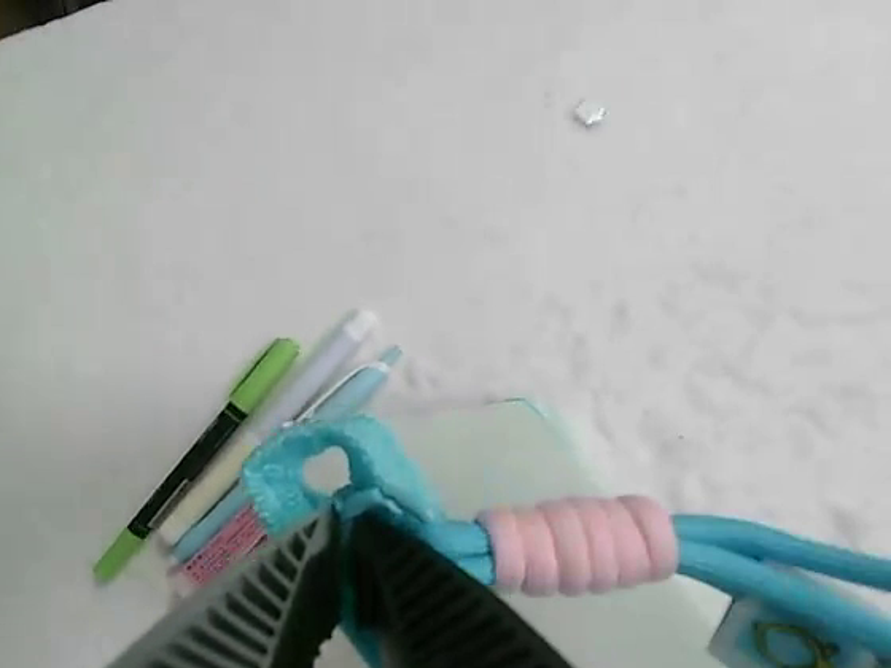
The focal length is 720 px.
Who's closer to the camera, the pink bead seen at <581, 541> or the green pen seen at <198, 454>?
The pink bead.
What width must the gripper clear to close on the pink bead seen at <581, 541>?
Approximately 1.6 cm.
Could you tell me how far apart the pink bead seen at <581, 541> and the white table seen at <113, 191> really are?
Approximately 30.9 cm.
